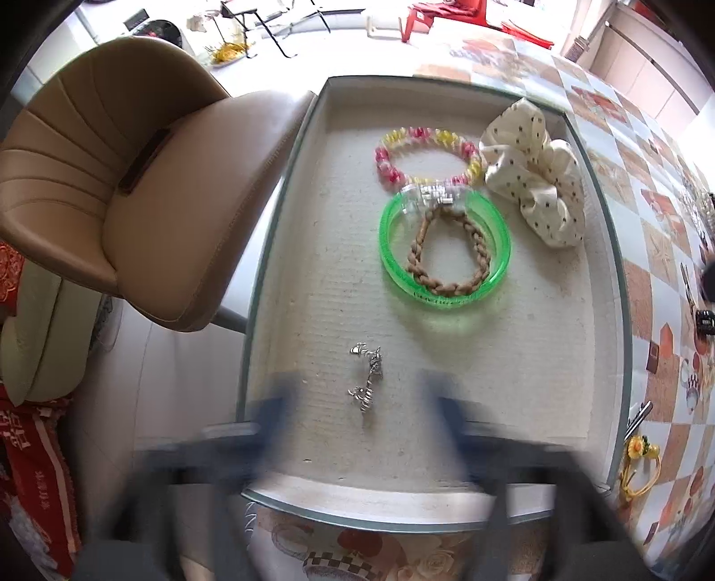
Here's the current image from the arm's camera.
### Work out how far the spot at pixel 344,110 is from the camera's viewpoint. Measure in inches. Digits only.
7.3

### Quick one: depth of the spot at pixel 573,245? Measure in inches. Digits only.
5.9

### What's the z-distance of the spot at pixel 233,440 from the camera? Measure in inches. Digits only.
2.7

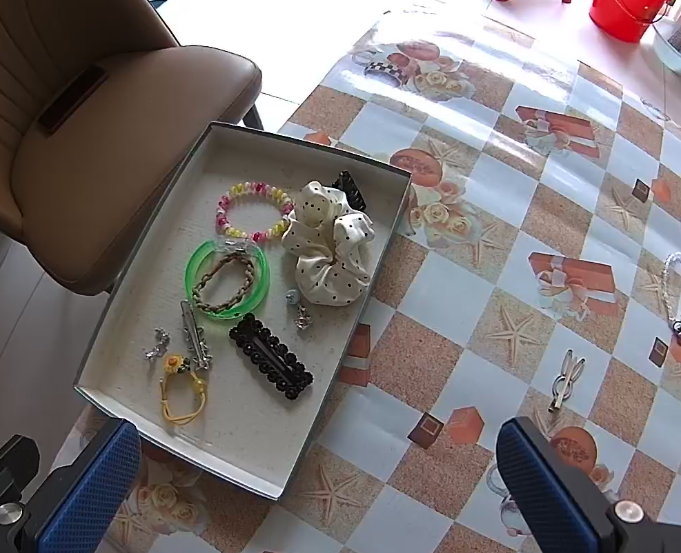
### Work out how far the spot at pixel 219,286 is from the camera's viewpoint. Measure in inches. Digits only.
14.4

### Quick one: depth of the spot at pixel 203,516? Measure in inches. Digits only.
11.8

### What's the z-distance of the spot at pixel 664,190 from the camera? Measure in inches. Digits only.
14.8

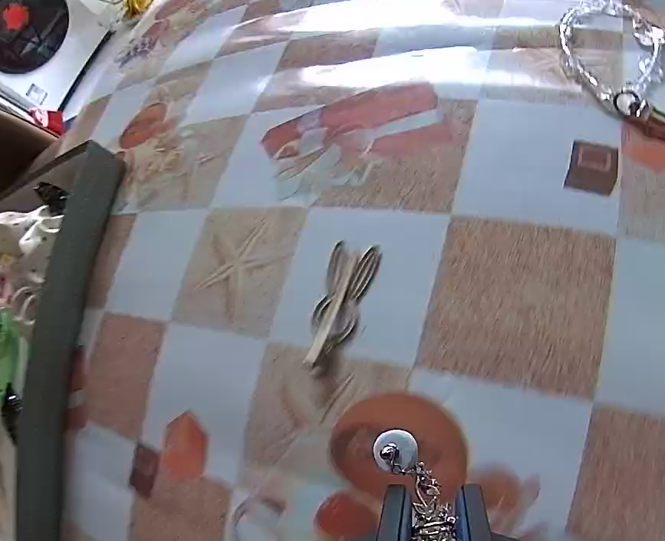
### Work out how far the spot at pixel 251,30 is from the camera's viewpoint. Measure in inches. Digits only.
12.4

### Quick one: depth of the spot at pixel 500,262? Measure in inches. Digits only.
6.6

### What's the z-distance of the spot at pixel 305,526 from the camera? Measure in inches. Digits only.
6.4

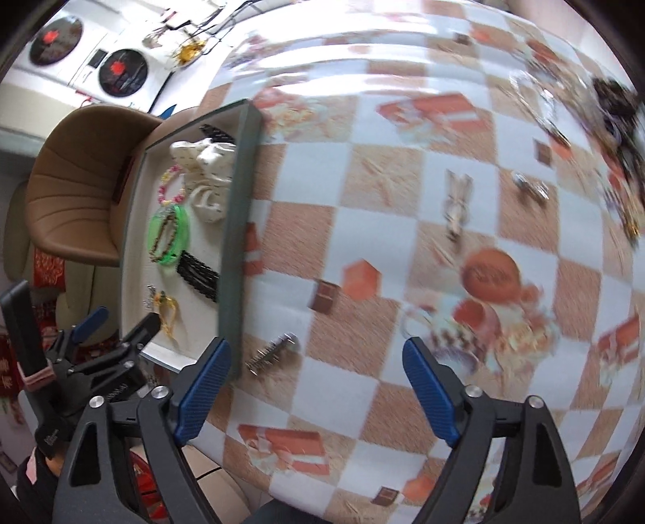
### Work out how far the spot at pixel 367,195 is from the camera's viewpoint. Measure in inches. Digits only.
7.5

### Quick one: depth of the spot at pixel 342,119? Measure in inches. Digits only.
8.0

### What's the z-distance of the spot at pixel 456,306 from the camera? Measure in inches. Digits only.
6.4

